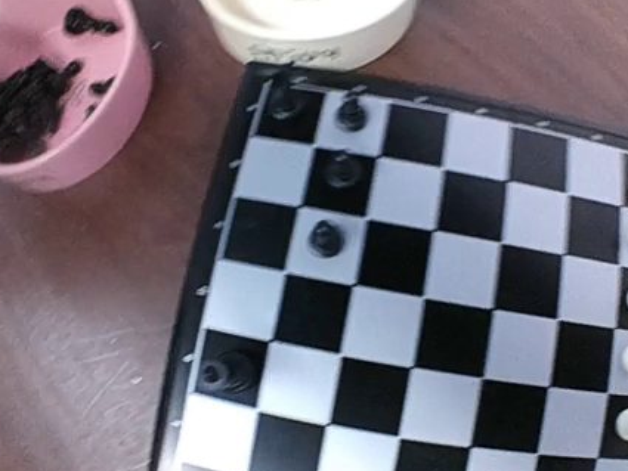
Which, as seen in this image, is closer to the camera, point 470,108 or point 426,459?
point 426,459

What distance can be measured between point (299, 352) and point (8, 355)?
17.1 centimetres

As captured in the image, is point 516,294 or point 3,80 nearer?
point 516,294

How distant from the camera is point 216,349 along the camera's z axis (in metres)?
0.220

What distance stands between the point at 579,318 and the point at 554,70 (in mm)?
148

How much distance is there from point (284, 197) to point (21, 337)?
169 mm

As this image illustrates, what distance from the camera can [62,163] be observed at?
23.9 centimetres

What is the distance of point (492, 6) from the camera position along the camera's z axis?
27.6 cm

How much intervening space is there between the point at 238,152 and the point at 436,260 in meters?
0.108

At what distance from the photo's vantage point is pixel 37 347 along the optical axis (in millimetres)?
244

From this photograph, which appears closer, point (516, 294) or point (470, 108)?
point (516, 294)

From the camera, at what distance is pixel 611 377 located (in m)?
0.199

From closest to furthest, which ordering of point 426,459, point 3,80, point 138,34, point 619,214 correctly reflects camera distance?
point 426,459, point 619,214, point 138,34, point 3,80

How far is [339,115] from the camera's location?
0.240m

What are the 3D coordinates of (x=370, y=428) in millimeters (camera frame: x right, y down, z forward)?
(23, 84, 205)

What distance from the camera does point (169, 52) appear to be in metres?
0.285

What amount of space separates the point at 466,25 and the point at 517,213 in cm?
12.6

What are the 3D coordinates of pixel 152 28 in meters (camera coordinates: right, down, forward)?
(-0.105, -0.131, 0.291)

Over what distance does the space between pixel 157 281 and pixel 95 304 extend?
1.50 inches

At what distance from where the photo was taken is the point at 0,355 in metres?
0.245

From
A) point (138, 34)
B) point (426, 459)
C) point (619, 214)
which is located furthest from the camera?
point (138, 34)

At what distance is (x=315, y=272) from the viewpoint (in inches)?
8.86

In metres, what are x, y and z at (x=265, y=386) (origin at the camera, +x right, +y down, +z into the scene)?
(-0.022, 0.066, 0.214)
